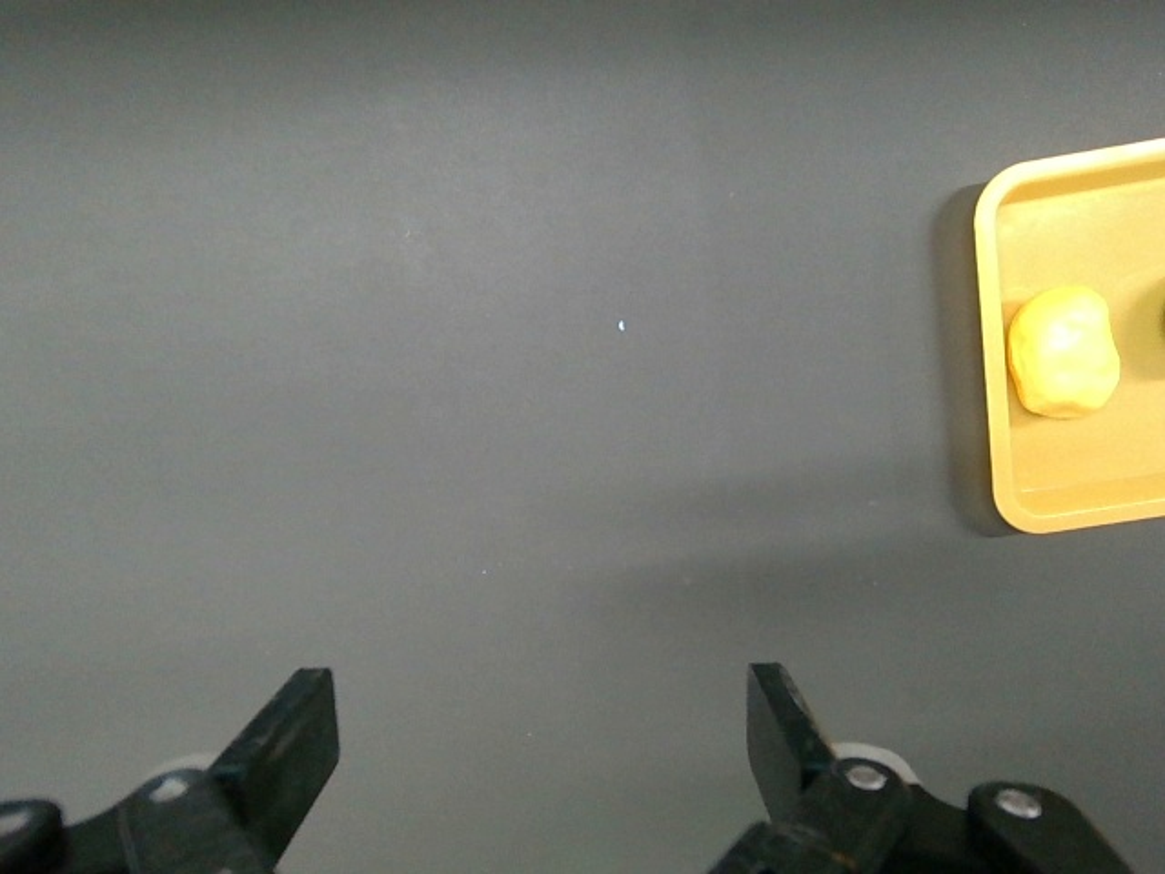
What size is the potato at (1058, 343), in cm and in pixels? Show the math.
Real span ≈ 8.8 cm
Edges: (1047, 290), (1075, 416)
Apparent span = √((1075 − 1047)² + (416 − 290)²) = 129 px
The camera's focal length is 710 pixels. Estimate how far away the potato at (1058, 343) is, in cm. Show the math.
Depth = focal length × real span / apparent span = 710 × 8.8 / 129 = 48.4 cm
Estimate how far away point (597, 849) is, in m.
0.588
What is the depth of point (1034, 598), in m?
0.546
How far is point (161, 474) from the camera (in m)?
0.548
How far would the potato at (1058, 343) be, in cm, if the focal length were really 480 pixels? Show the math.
Depth = focal length × real span / apparent span = 480 × 8.8 / 129 = 32.7 cm
